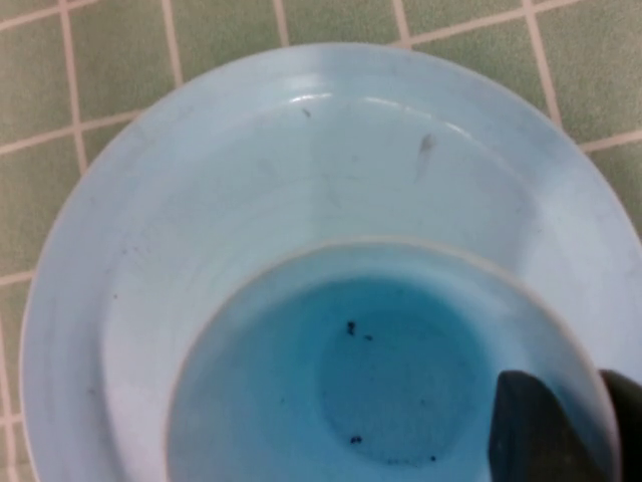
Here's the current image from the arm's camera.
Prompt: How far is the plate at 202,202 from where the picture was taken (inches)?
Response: 8.4 inches

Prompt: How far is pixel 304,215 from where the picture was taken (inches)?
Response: 8.2 inches

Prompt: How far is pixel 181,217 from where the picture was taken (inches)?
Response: 8.5 inches

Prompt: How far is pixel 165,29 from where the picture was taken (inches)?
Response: 9.3 inches

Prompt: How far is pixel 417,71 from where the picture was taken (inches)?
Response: 7.8 inches

